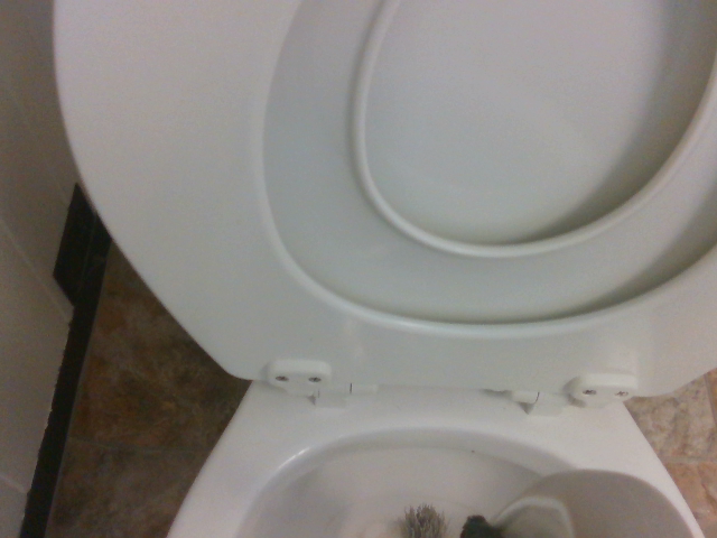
> What's farther from the viewpoint: the surface at 699,397 or the surface at 587,446?
A) the surface at 587,446
B) the surface at 699,397
B
> Does the camera see the surface at 283,451 from a shorter distance than the surface at 687,475?
A) Yes
B) No
A
> Give me the range from the camera to the surface at 646,415.
A) 32.7 in
B) 146.0 in
C) 69.1 in
A
